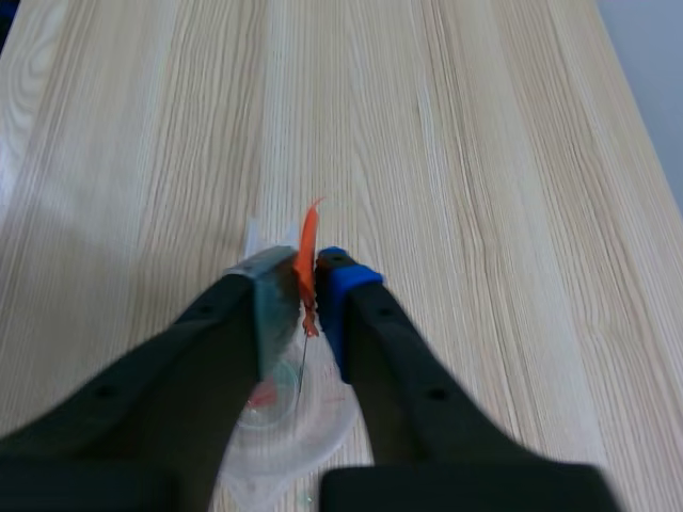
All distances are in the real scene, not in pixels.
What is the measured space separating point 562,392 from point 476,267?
11.1 cm

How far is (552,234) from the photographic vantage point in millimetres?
359

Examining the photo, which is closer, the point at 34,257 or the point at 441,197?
the point at 34,257

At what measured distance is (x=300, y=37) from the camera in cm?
39.3

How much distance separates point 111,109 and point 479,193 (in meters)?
0.308

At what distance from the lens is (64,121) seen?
313mm

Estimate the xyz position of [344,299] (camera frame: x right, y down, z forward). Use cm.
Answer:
(-0.1, 1.1, 9.8)

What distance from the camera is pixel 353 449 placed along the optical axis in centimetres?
26.2

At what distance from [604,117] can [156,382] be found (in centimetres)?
49.9

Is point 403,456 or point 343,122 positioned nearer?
point 403,456

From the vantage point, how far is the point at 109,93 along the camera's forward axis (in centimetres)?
33.0

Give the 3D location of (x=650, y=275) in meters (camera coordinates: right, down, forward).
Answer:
(0.266, 0.019, 0.362)

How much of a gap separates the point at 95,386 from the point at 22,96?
0.357 metres

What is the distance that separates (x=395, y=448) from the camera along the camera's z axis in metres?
0.068

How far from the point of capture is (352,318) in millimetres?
94

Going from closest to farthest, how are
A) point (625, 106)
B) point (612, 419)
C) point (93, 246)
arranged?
point (93, 246) → point (612, 419) → point (625, 106)

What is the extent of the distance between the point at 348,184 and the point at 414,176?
0.059 metres

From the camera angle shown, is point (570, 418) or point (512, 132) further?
point (512, 132)

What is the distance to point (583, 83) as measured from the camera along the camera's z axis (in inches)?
17.51

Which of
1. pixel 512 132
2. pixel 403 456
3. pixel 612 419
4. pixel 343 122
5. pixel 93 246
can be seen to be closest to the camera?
pixel 403 456

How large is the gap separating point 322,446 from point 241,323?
0.650 ft

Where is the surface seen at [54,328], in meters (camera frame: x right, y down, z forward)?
(-0.183, 0.046, 0.257)

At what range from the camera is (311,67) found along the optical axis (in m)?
0.381
